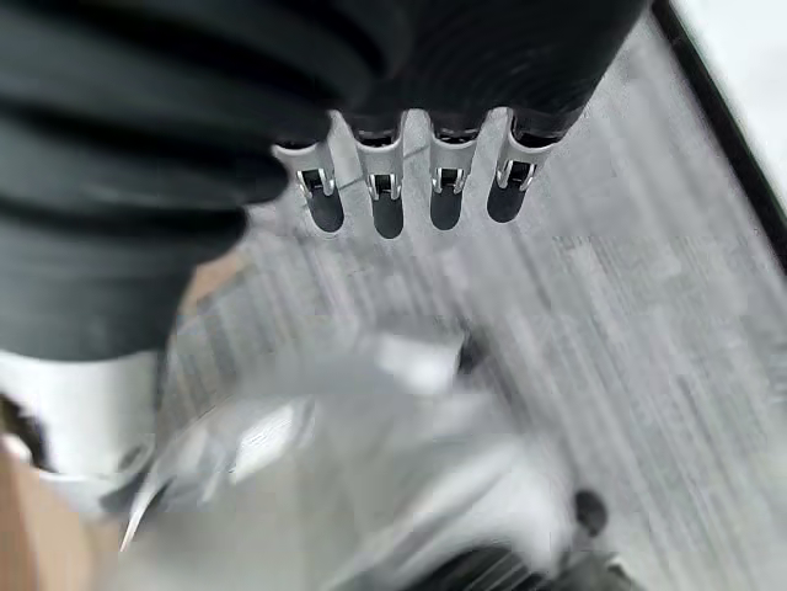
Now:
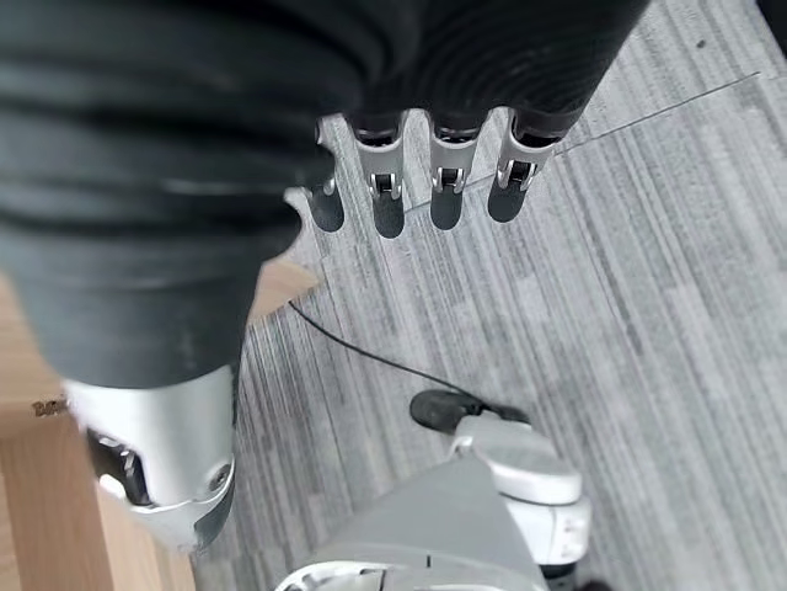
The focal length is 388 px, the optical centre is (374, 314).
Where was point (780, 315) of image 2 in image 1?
[662, 267]
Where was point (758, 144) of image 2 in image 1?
[637, 117]
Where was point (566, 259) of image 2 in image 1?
[481, 229]
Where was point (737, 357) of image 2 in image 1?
[628, 306]
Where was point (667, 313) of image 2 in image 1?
[568, 272]
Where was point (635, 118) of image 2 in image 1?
hidden
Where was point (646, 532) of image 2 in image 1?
[563, 469]
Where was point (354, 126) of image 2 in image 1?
on the gripper
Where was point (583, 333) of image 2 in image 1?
[499, 295]
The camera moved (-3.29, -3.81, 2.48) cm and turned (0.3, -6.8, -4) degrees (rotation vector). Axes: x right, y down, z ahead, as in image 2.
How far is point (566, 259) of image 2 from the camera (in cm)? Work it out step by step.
Same point in image 1: (481, 229)
Lens distortion: small
Corrected for the turn = (481, 229) rotated by (-0.3, 6.8, 4) degrees = (538, 237)
Disparity in x = 538 - 566 = -28 px
Pixels from centre = 538 - 374 = 164 px
Depth = (focal length * move right - pixels from centre * move ahead) / disparity = (388 * (-3.29) - 164 * 2.48) / (-28) = (-1276.52 - 406.72) / (-28) = -1683.24 / (-28) = 60.1 cm
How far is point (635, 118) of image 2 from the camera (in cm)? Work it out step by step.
Same point in image 1: hidden, so can't triangulate
Depth by eye: about 60.2 cm
